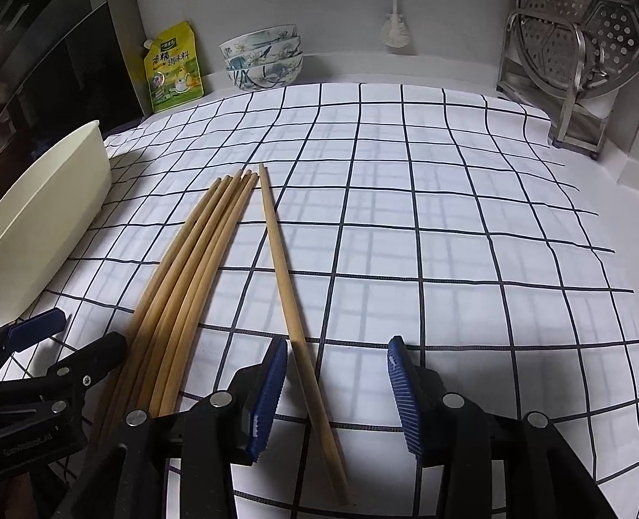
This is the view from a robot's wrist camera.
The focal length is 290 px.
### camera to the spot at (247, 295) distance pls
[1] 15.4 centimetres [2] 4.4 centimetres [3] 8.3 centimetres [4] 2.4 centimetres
1

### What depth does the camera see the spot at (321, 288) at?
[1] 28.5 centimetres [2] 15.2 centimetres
2

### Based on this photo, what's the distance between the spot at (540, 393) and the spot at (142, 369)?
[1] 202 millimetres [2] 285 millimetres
1

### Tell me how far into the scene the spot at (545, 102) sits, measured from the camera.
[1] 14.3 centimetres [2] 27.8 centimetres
2

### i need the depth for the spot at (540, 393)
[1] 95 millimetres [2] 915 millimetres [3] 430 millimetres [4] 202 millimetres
1

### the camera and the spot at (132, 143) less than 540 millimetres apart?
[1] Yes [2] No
1

